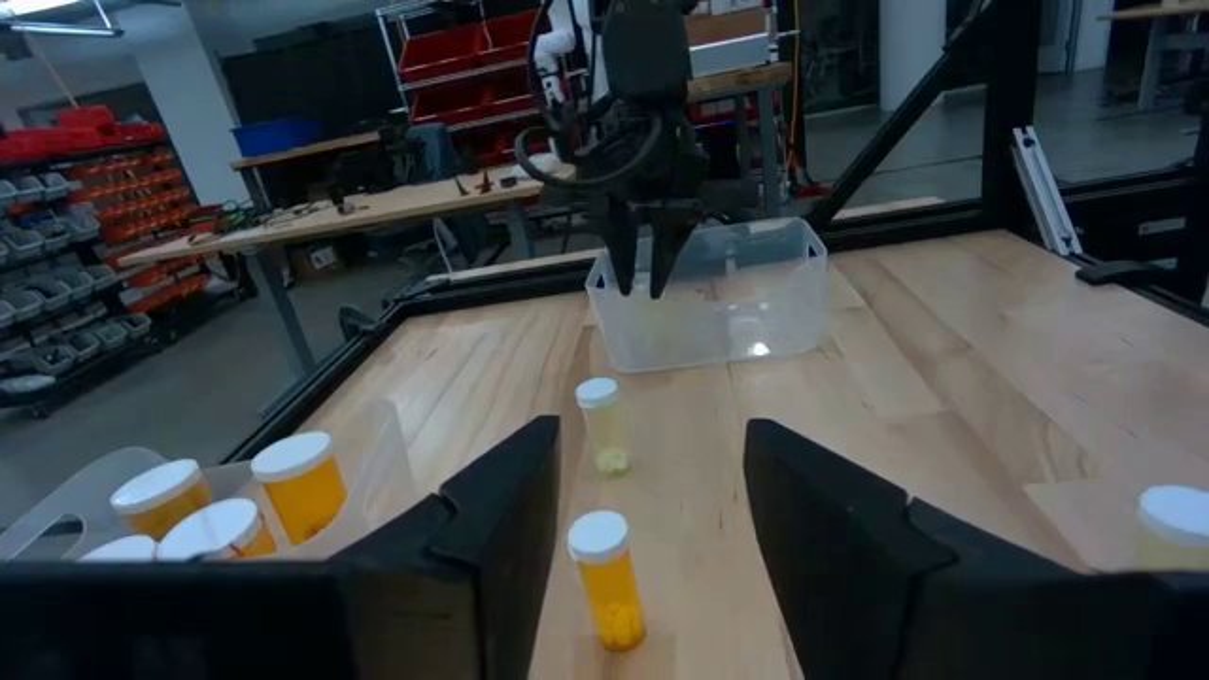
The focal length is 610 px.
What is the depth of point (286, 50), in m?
4.317
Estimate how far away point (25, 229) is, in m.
3.545
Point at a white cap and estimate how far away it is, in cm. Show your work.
Position in the image: (597, 537)
Opposite edges: (596, 512), (596, 563)
Apparent size = 563 − 512 = 51 px
Actual size ≈ 2.3 cm
Depth = focal length × actual size / apparent size = 610 × 2.3 / 51 = 27.5 cm
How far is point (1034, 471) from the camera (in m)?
0.336
